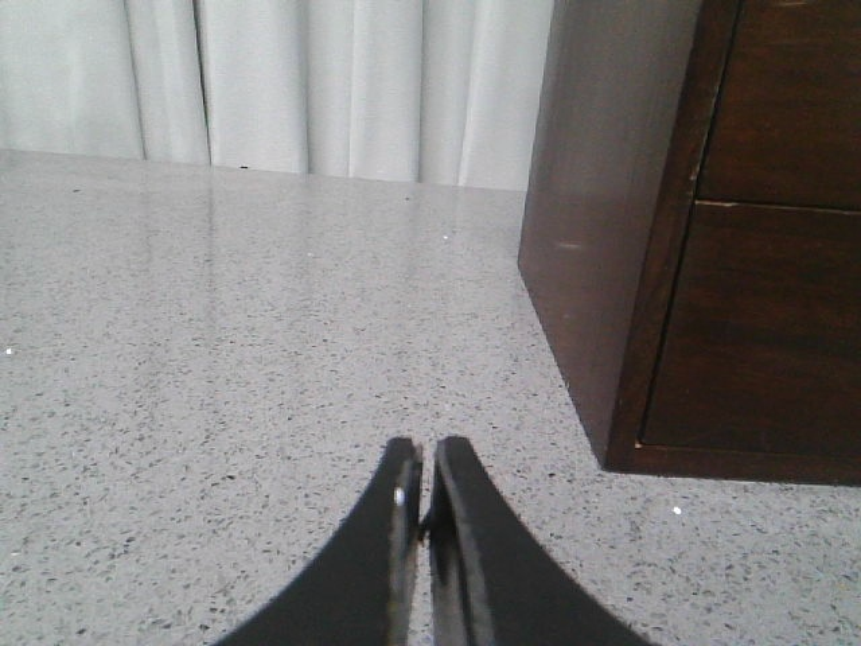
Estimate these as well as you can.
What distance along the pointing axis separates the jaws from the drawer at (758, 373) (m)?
0.13

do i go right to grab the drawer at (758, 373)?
Yes.

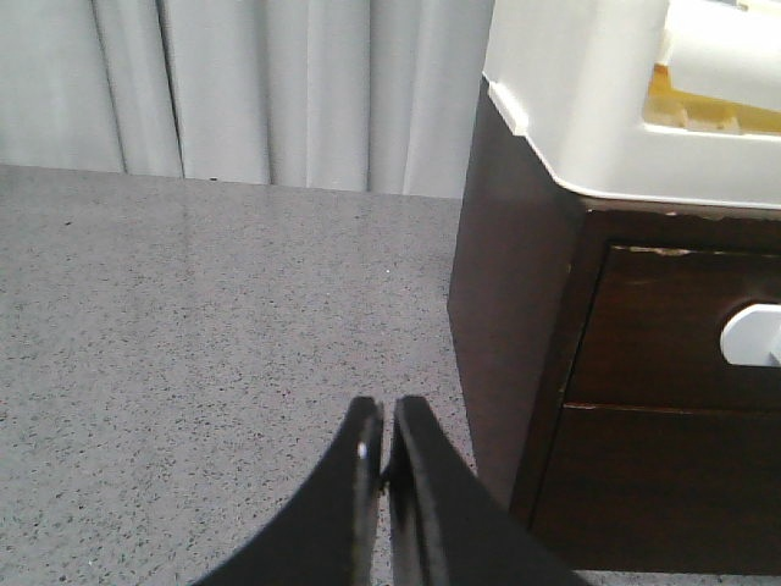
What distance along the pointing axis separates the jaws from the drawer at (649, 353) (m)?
0.13

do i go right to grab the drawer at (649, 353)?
Yes.

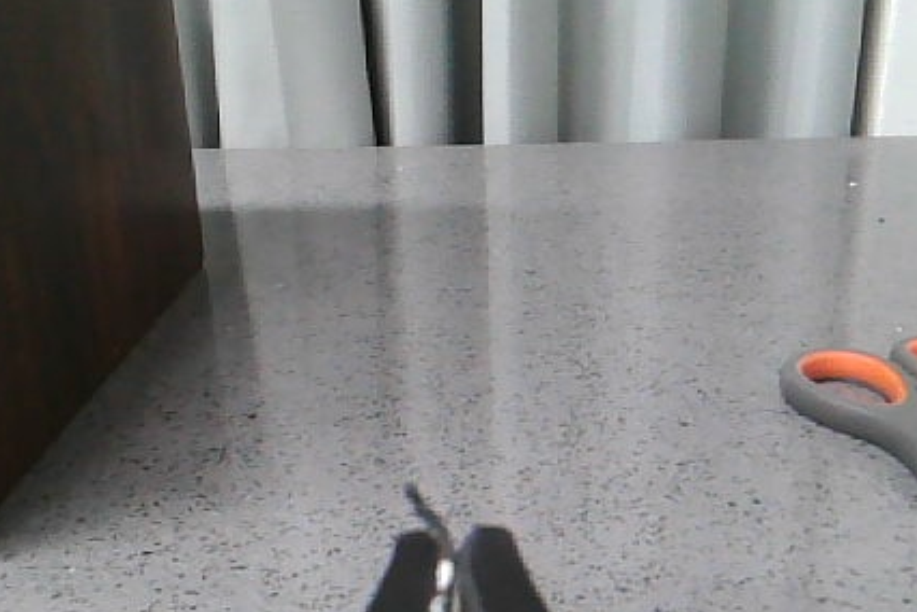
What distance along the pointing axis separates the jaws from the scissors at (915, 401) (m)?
0.21

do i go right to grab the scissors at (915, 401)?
Yes.

